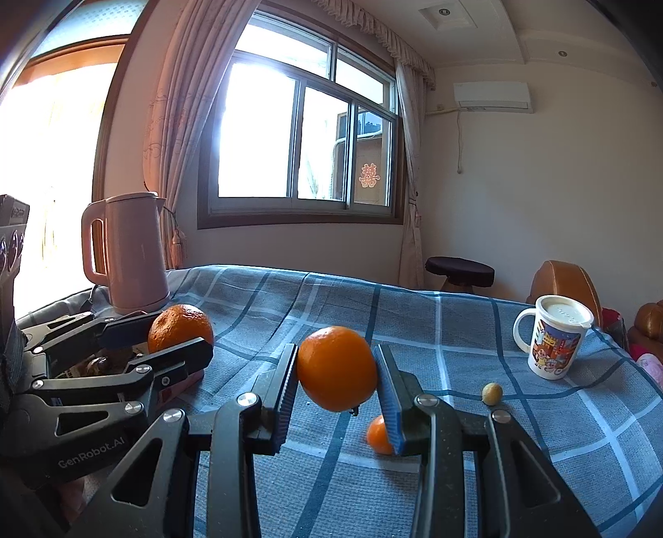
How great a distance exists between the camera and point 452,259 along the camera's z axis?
2087mm

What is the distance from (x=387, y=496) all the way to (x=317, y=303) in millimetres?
314

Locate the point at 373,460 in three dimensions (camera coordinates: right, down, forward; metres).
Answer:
(0.032, 0.141, 0.168)

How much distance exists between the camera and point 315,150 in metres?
1.597

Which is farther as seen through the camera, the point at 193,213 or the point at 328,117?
the point at 328,117

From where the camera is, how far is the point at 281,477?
147 mm

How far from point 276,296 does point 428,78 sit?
2.824 metres

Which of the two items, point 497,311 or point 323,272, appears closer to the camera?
point 497,311

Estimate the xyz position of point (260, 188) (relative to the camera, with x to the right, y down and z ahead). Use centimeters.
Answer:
(-43.7, -57.2, 139.2)

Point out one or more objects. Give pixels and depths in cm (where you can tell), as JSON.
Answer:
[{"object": "cartoon-printed mug", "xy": [552, 337]}, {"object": "tiny yellowish fruit", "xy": [491, 393], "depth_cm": 21.9}, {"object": "orange", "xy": [337, 368], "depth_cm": 9.9}]

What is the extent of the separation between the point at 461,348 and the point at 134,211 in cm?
59.9

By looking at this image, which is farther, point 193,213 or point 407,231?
point 407,231

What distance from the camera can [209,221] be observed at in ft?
3.688

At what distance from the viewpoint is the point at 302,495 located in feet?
0.438

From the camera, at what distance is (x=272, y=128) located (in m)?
1.312

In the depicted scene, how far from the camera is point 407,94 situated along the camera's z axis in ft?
5.737

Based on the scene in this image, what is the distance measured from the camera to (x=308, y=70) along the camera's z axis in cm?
130.5

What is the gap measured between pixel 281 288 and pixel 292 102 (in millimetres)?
1501
